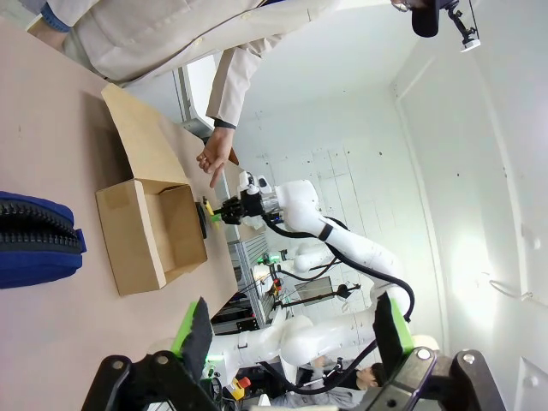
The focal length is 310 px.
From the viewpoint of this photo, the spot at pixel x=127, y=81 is 0.7 meters away.
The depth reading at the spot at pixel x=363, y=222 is 3.4 meters.
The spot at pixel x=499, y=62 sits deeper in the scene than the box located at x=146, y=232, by 1.0 meters.
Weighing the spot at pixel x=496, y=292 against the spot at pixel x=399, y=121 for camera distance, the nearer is the spot at pixel x=496, y=292.
